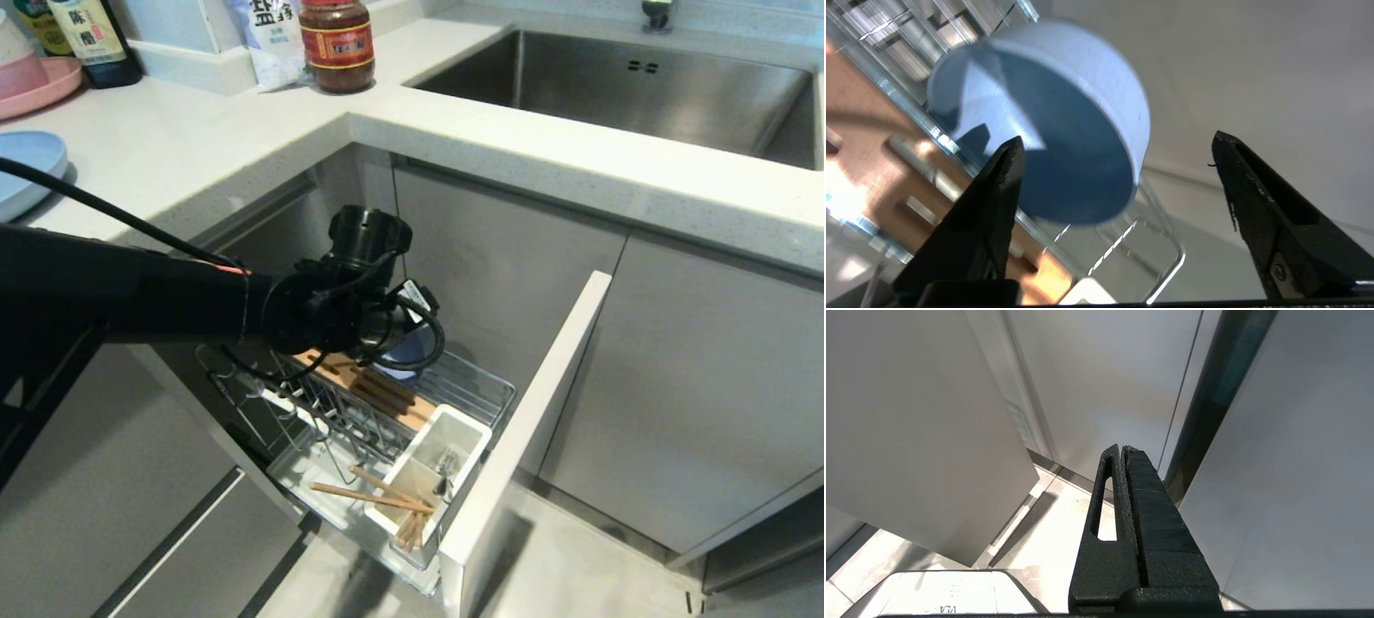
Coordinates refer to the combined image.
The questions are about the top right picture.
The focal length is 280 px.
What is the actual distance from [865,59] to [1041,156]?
10.5 cm

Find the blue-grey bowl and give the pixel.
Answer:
(1048, 128)

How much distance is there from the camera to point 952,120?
0.149m

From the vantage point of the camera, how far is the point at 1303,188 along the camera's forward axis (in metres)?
0.243

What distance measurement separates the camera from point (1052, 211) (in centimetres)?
17.9

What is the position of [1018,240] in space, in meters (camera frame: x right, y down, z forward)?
(-0.048, 0.049, 0.165)

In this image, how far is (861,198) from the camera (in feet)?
0.411

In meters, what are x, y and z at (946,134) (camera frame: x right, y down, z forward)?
(-0.076, -0.012, 0.138)

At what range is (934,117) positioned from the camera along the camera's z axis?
13.6 cm

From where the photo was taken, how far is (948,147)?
5.43 inches

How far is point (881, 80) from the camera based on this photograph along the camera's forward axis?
0.121 meters

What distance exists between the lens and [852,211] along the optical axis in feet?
0.408
